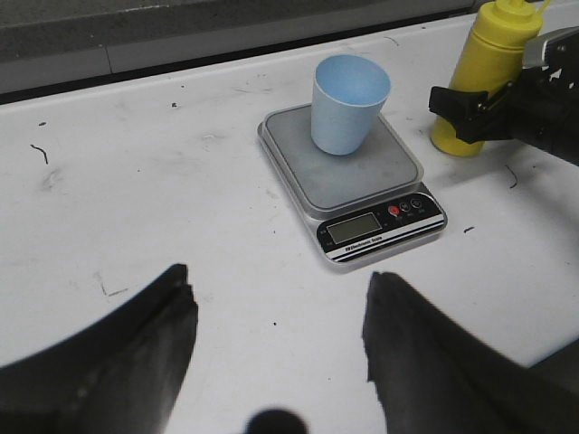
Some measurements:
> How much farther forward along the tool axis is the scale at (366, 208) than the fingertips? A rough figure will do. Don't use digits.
thirty-three centimetres
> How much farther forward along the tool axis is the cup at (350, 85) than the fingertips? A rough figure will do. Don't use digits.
thirty-seven centimetres
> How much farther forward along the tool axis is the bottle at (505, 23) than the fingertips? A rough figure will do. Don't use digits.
thirty-six centimetres
